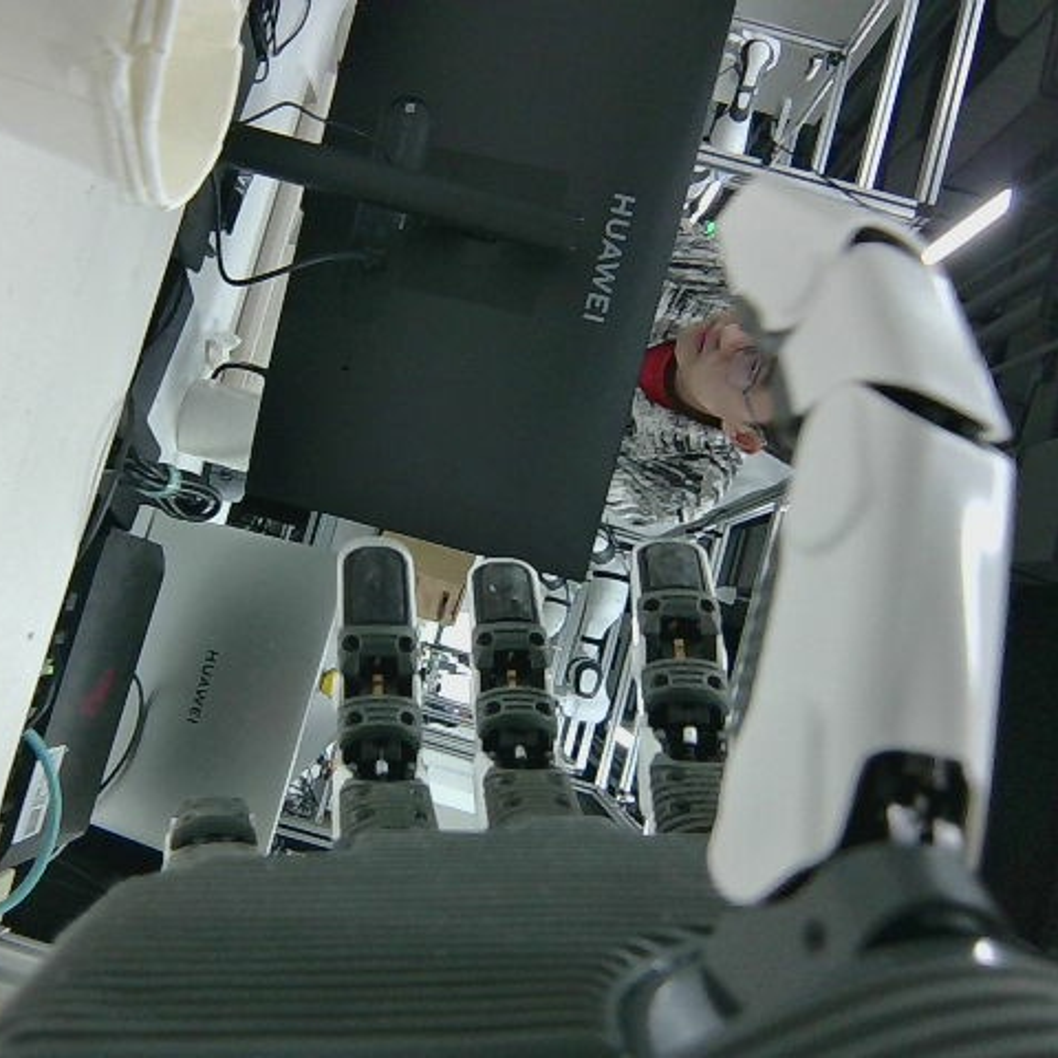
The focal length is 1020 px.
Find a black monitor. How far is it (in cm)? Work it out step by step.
Pixel: (452, 375)
Edge pixels: (304, 201), (658, 292)
Apparent size = √((658 − 304)² + (292 − 201)²) = 366 px
Actual size ≈ 31.6 cm
Depth = focal length × actual size / apparent size = 1020 × 31.6 / 366 = 88.1 cm
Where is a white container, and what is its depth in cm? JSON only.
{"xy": [120, 87], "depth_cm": 30.2}
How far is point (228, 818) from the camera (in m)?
0.189
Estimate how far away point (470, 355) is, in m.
0.865
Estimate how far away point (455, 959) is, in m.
0.091
